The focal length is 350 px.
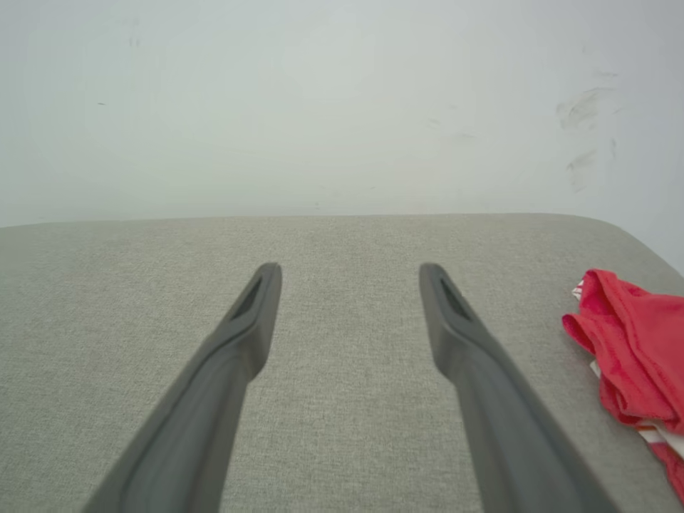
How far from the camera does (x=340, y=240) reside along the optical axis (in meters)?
0.448

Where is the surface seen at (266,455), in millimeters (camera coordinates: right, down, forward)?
(-49, 130, 227)

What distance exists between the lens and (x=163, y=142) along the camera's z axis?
66.1cm

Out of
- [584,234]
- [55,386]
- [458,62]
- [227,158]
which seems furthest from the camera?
[227,158]

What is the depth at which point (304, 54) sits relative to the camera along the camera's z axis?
56.0 centimetres

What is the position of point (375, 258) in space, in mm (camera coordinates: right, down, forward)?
(39, 2, 403)

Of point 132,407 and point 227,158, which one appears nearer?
point 132,407

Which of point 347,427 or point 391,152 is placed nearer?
point 347,427

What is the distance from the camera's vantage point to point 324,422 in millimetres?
242

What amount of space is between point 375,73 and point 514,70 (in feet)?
0.726

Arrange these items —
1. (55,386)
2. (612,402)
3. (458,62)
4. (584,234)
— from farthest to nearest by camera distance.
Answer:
(458,62), (584,234), (55,386), (612,402)

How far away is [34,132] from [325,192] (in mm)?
595

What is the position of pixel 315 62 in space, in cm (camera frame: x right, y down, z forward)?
(-4.4, -32.0, 56.5)

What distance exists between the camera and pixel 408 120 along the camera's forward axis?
1.955 ft

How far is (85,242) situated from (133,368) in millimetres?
306

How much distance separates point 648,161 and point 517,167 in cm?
22.7

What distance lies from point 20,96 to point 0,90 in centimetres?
4.3

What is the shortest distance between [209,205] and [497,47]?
596 mm

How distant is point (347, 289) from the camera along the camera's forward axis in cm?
35.5

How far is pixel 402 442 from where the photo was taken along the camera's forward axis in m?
0.229

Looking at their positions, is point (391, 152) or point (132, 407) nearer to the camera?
point (132, 407)

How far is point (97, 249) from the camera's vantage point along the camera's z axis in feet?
1.548

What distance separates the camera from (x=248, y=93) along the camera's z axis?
1.969ft
